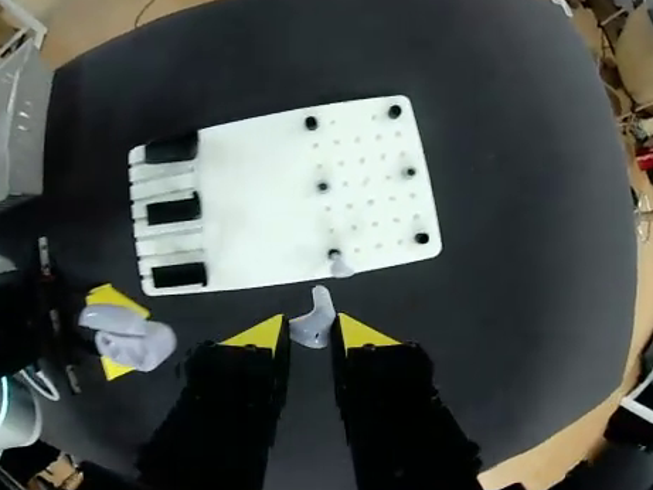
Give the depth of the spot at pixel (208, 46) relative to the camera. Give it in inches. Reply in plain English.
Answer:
The spot at pixel (208, 46) sits 10.3 inches from the camera.
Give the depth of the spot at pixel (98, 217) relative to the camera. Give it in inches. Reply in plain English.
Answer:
The spot at pixel (98, 217) sits 10.7 inches from the camera.
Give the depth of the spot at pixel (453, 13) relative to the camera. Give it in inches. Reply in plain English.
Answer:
The spot at pixel (453, 13) sits 10.0 inches from the camera.
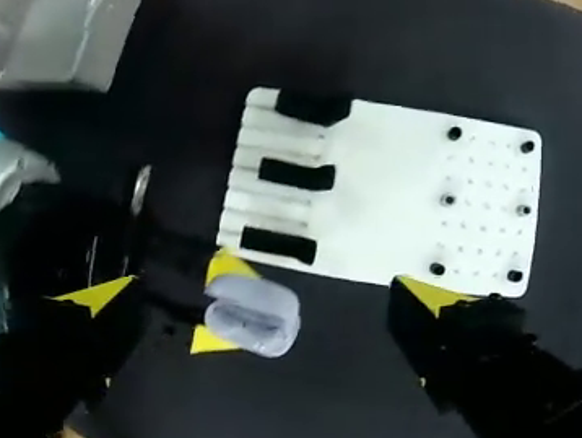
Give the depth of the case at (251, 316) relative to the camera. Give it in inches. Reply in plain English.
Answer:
The case at (251, 316) sits 6.8 inches from the camera.
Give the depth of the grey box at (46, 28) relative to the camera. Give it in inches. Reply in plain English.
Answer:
The grey box at (46, 28) sits 15.1 inches from the camera.
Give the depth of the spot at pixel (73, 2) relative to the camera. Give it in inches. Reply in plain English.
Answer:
The spot at pixel (73, 2) sits 14.8 inches from the camera.
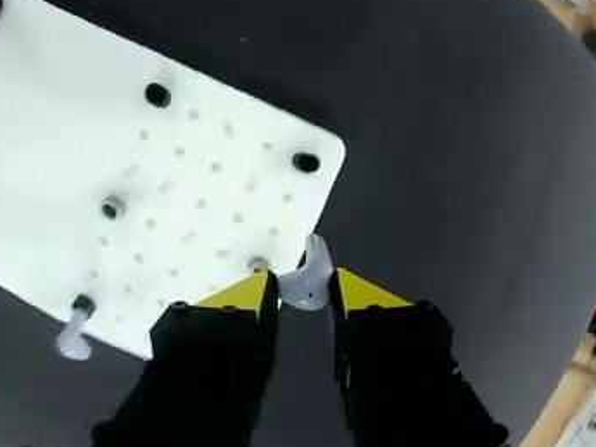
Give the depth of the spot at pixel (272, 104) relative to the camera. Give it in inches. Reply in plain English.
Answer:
The spot at pixel (272, 104) sits 7.0 inches from the camera.
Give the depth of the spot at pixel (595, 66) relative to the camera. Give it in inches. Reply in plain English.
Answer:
The spot at pixel (595, 66) sits 9.3 inches from the camera.
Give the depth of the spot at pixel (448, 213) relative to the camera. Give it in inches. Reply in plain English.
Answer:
The spot at pixel (448, 213) sits 8.5 inches from the camera.
